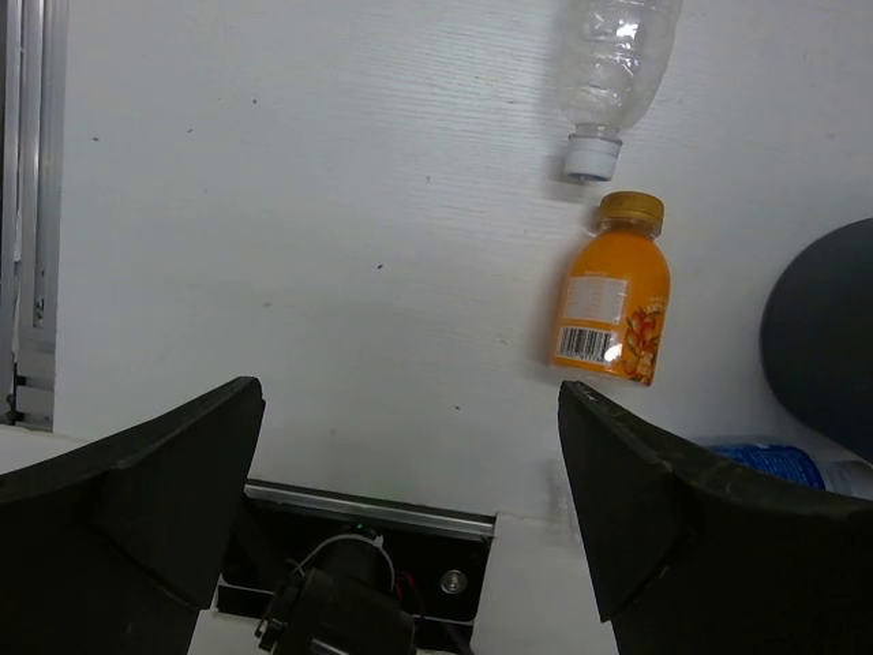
For the shortest reach from an image edge to the white cap @ (592, 156), should the arm enter from the left or right edge?
Right.

A horizontal line sweeps down the photo from the top edge. Which of the white cap @ (592, 156) or the short orange bottle @ (617, 289) does it touch first?
The white cap.

Someone sees this photo reflected in a mirror. Which half, left or right, should they look at to find the short orange bottle @ (617, 289)?
Left.

Which would need the smaller protective sleeve, the white cap @ (592, 156) or the short orange bottle @ (617, 289)?
The white cap.

If detections are sorted by top-left-origin y in descending order, which comes first, the white cap @ (592, 156) or the short orange bottle @ (617, 289)?
The short orange bottle.

